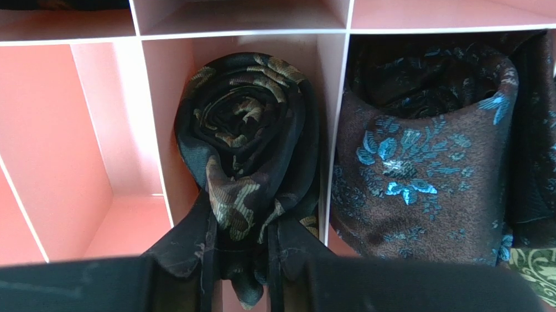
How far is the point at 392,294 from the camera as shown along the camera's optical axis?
3.3cm

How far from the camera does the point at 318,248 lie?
8.6 centimetres

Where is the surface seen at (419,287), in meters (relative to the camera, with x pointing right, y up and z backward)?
(0.013, -0.012, -0.033)

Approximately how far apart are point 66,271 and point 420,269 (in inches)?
1.32

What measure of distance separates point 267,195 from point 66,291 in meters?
0.08

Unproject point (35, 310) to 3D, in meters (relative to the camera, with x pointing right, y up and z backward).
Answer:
(-0.022, -0.014, -0.030)

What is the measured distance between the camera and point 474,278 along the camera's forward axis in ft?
0.11

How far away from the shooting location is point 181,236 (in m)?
0.09

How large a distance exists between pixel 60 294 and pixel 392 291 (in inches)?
1.19

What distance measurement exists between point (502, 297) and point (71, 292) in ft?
0.13

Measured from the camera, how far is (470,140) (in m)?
0.14

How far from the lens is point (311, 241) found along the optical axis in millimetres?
90

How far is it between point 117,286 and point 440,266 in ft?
0.10

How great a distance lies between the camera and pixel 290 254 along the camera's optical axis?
0.265 ft

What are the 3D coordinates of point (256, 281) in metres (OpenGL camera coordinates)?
(-0.006, -0.038, -0.108)

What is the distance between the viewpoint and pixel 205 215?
0.11 metres

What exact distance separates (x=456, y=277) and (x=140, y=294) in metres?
0.03

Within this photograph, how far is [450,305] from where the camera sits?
3.3 centimetres
